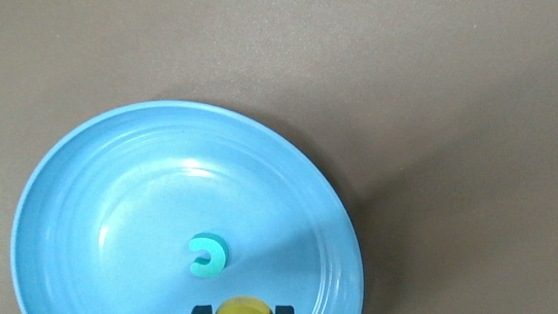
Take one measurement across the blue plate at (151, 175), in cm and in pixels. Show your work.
Physical size ≈ 18.7 cm
Edge pixels: (11, 243), (350, 226)
Apparent size = sqrt((350 - 11)^2 + (243 - 226)^2) = 339 px
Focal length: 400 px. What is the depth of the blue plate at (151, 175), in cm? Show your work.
Distance = focal length * physical size / apparent size = 400 * 18.7 / 339 = 22.1 cm
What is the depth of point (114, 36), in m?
0.215
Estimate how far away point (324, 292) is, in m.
0.221
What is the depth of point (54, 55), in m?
0.221
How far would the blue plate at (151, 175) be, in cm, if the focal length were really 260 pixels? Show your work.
Distance = focal length * physical size / apparent size = 260 * 18.7 / 339 = 14.3 cm
